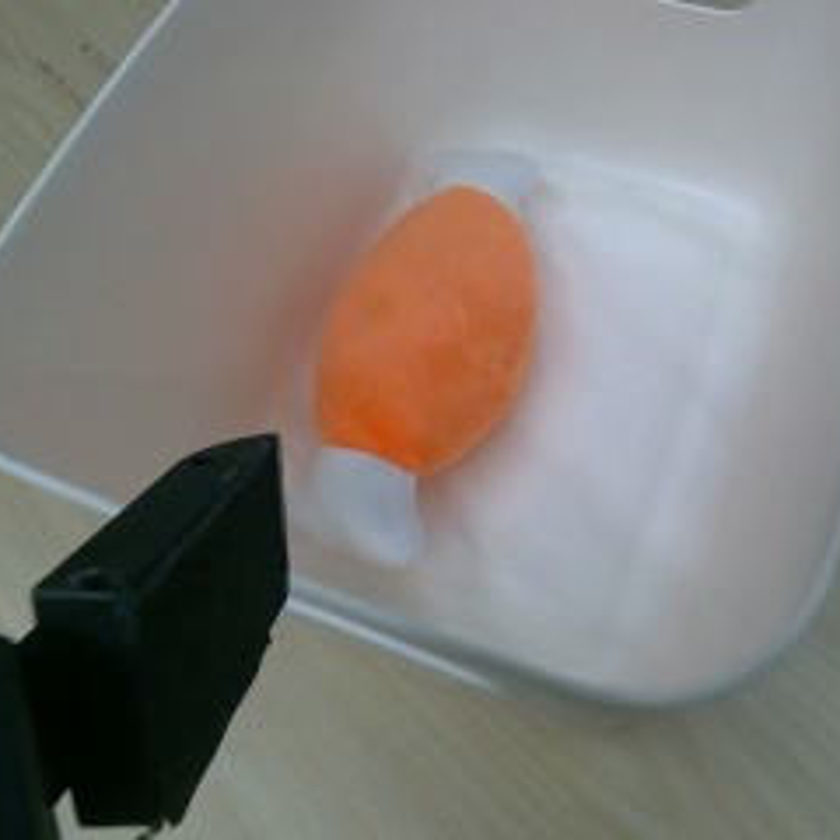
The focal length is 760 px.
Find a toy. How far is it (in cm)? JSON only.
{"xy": [428, 344], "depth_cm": 26.3}
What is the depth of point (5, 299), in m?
0.17
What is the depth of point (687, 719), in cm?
25.6
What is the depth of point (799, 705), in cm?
25.6
